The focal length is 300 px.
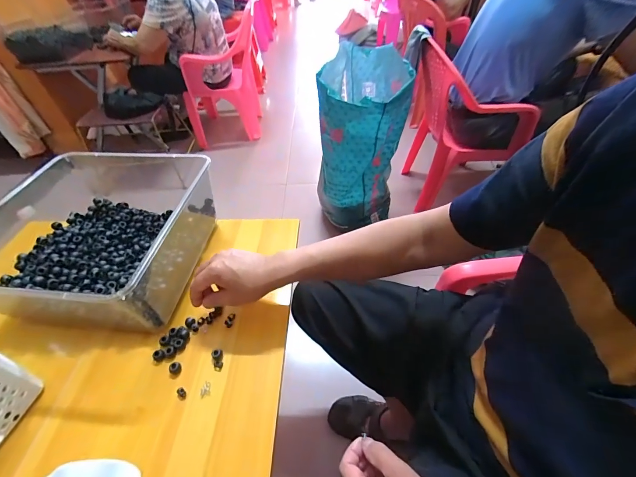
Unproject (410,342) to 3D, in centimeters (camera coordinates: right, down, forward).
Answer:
(16.2, 18.3, 51.9)

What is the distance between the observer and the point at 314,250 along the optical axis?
0.41 metres

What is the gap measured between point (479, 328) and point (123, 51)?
6.230 feet

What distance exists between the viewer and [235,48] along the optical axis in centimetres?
150.1

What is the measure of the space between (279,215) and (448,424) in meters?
1.22

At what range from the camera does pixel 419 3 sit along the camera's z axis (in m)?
1.43

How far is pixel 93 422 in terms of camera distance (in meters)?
0.38

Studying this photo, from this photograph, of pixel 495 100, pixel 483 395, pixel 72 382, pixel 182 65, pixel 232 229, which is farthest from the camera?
pixel 182 65

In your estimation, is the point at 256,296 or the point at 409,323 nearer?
the point at 256,296

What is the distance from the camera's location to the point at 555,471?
0.28m

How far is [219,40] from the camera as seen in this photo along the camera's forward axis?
1499 mm

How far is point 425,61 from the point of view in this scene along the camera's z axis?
96.1 centimetres

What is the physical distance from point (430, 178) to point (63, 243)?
118.1 cm

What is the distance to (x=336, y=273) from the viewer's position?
0.42 meters

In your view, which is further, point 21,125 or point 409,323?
point 21,125

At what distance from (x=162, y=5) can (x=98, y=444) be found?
1.58 metres

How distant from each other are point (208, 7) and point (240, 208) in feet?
3.86

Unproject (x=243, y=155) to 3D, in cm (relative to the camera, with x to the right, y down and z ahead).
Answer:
(-47.3, -52.4, 187.2)

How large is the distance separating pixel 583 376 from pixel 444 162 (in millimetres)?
1039

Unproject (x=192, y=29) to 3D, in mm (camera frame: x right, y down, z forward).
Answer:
(-572, -956, 1354)

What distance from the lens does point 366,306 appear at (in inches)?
21.78

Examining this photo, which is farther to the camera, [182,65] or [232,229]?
[182,65]

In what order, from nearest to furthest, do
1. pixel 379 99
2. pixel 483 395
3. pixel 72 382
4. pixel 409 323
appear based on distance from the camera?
pixel 483 395 → pixel 72 382 → pixel 409 323 → pixel 379 99
